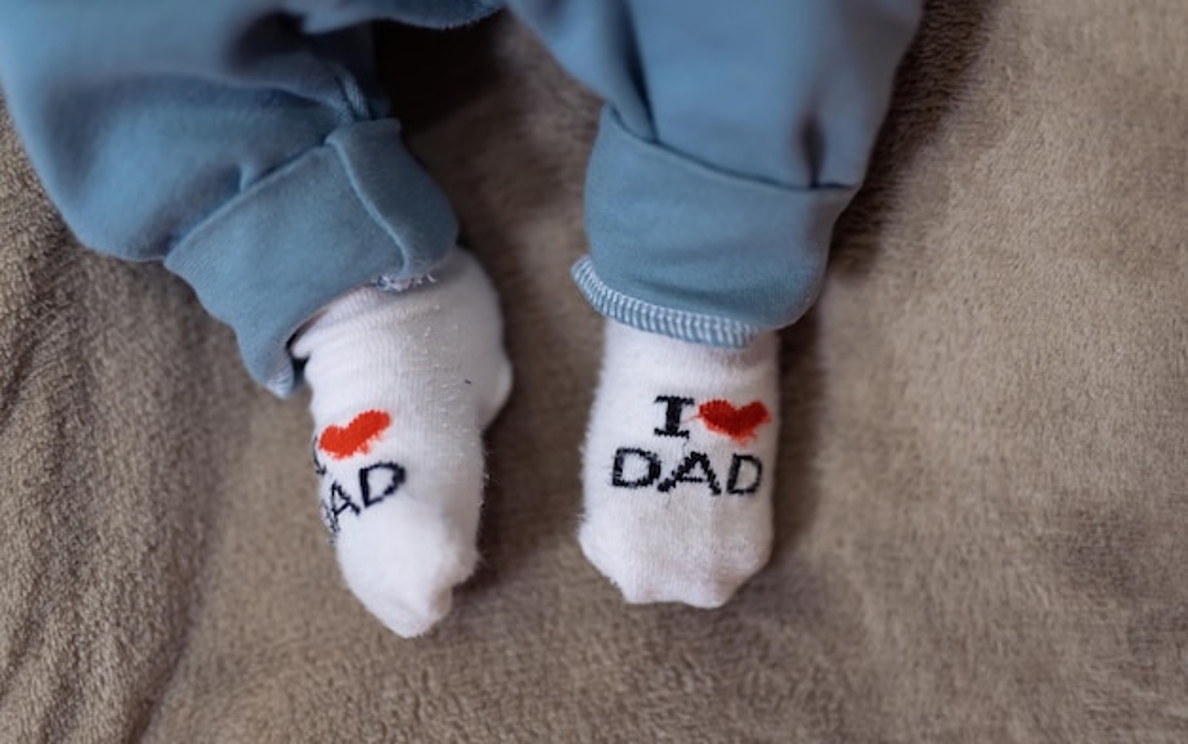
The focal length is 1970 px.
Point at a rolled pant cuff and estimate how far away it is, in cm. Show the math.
Pixel: (314, 241)
Opposite edges: (207, 310), (420, 169)
Span in the image = √((420 - 207)² + (310 - 169)²) = 255 px
Actual span ≈ 6.1 cm
Depth = focal length × actual span / span in the image = 1970 × 6.1 / 255 = 47.1 cm
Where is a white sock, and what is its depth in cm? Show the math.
Pixel: (407, 433)
Opposite edges: (395, 631), (452, 251)
Span in the image = √((452 - 395)² + (631 - 251)²) = 384 px
Actual span ≈ 9.4 cm
Depth = focal length × actual span / span in the image = 1970 × 9.4 / 384 = 48.2 cm
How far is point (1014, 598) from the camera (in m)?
0.487
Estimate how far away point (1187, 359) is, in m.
0.460
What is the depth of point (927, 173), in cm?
48.3
